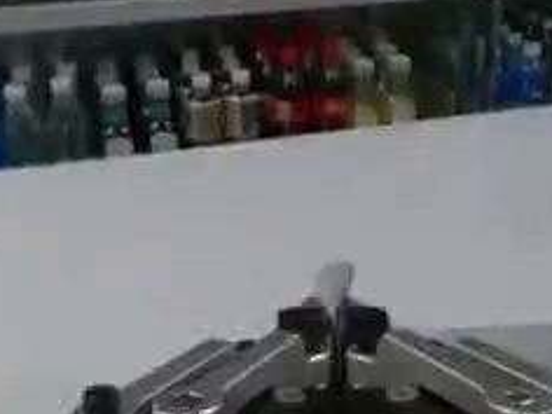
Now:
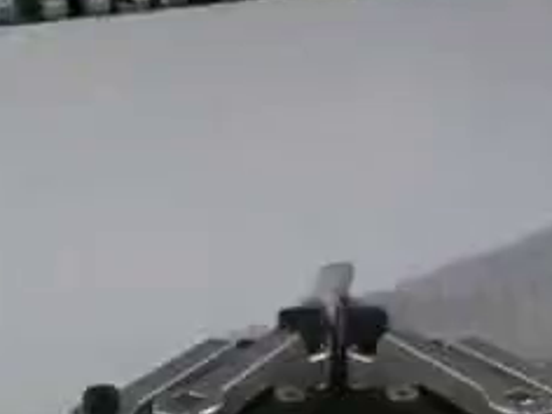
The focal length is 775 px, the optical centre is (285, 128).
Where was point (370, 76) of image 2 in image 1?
[517, 243]
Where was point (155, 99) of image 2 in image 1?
[268, 272]
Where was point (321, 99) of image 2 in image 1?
[467, 278]
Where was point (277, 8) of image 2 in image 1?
[387, 140]
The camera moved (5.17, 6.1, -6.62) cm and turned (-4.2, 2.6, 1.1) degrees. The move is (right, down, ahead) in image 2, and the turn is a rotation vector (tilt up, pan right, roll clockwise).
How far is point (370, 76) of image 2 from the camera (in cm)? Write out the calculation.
Same point in image 1: (517, 243)
Lens distortion: small
Without the rotation = (517, 243) rotated by (4.2, -2.6, -1.1) degrees = (479, 180)
Shift in x = 479 - 370 = 109 px
Pixels from centre = 479 - 285 = 194 px
Depth = (focal length × move right - pixels from centre × move ahead) / shift = (775 × 5.17 - 194 × (-6.62)) / 109 = (4006.75 - (-1284.28)) / 109 = 5291.03 / 109 = 48.5 cm
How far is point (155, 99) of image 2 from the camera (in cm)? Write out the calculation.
Same point in image 1: (268, 272)
Lens distortion: small
Without the rotation = (268, 272) rotated by (4.2, -2.6, -1.1) degrees = (235, 215)
Shift in y = 215 - 99 = 116 px
Pixels from centre = 215 - 128 = 87 px
Depth = (focal length × move down - pixels from centre × move ahead) / shift = (775 × 6.1 - 87 × (-6.62)) / 116 = (4727.5 - (-575.94)) / 116 = 5303.44 / 116 = 45.7 cm
